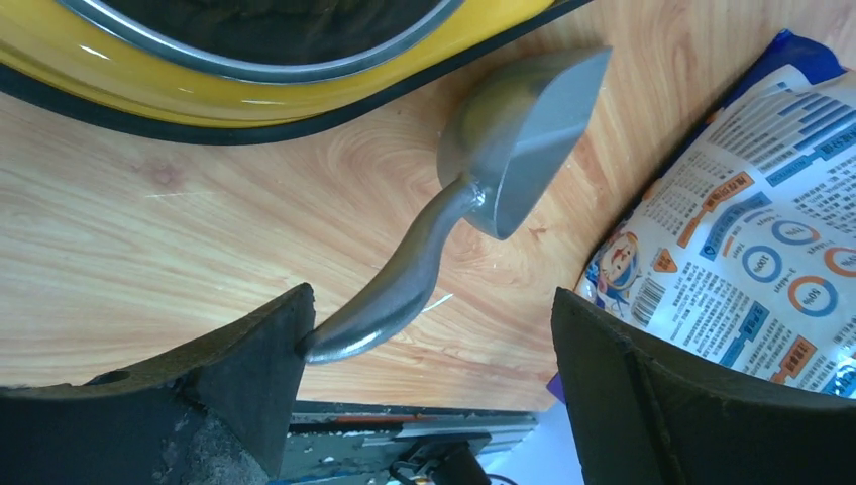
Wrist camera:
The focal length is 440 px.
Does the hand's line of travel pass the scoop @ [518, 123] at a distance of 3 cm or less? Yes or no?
no

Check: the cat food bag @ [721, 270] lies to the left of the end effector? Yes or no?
no

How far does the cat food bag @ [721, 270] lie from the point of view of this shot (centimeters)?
30.5

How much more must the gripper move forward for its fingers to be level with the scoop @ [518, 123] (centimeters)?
6.9

